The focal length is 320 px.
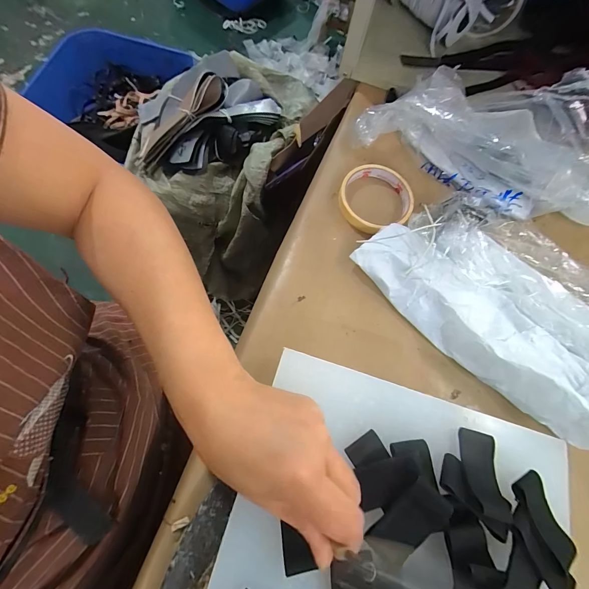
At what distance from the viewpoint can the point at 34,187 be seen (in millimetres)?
212

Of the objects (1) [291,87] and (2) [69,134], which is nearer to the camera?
(2) [69,134]

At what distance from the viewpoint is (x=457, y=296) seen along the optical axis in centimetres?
31.0

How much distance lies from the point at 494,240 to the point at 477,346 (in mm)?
129

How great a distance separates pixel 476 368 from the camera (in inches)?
11.96

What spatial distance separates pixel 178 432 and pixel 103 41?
1.557 metres

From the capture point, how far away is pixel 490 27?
48.0cm

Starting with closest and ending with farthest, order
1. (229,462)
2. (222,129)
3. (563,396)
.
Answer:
(229,462)
(563,396)
(222,129)

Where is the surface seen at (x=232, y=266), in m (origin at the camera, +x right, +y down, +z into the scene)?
(-0.166, -0.076, 0.849)

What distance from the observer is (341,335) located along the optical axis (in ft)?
1.043

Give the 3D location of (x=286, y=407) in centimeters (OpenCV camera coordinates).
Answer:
(-0.5, 7.1, 19.8)

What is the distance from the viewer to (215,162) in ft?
2.406

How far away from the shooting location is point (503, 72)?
465 millimetres

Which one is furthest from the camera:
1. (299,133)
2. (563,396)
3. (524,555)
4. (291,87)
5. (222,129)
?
(291,87)

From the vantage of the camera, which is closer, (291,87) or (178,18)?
(291,87)

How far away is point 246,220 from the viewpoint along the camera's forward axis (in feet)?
2.313

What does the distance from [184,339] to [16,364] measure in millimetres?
100

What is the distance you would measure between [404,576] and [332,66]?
1.760 m

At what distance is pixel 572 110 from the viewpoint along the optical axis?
28.4cm

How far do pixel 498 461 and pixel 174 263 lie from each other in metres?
0.296

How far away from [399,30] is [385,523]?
62.8 centimetres

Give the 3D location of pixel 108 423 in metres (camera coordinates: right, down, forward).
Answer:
(-0.175, 0.122, 0.297)

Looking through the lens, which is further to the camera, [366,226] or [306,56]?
[306,56]
